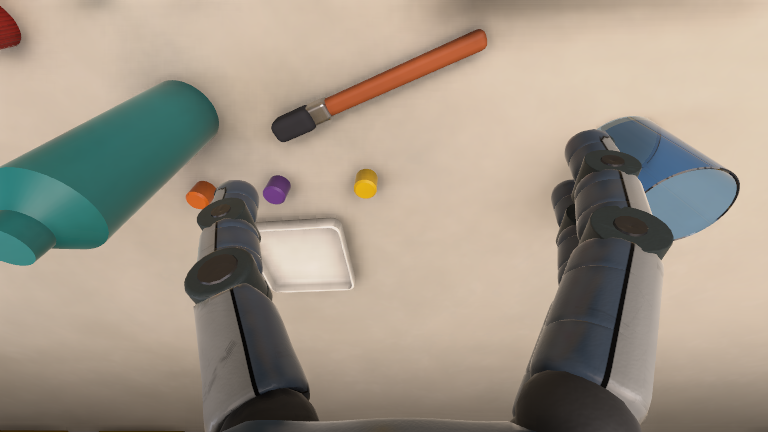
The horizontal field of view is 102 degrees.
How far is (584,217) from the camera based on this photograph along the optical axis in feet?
0.25

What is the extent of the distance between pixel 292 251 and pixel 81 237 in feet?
0.72

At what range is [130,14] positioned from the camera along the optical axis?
0.749 ft

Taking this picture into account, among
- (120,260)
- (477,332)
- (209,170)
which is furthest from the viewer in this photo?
(477,332)

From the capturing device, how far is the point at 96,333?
526 mm

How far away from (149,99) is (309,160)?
127 millimetres

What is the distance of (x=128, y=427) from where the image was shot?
0.84 meters

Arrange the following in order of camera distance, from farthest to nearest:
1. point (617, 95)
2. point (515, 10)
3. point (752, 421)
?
point (752, 421) → point (617, 95) → point (515, 10)

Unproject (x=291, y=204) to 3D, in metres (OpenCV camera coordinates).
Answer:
(-0.100, -0.012, 0.336)

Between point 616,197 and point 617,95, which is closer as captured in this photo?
point 616,197

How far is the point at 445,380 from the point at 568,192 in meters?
0.59

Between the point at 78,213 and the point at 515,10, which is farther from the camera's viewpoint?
the point at 515,10

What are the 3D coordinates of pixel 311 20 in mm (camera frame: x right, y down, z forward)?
(-53, -142, 227)

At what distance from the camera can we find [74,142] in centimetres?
17.2

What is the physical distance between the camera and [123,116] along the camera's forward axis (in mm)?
201

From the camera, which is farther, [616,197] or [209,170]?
[209,170]

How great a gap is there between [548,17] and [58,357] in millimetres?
913

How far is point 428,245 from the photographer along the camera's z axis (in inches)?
14.51

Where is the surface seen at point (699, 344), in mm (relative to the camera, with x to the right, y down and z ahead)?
(492, 200, 487)

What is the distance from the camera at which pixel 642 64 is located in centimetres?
23.8

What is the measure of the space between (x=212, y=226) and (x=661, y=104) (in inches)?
13.29

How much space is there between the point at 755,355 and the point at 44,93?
977 mm

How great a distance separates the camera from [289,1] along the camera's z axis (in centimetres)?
22.0
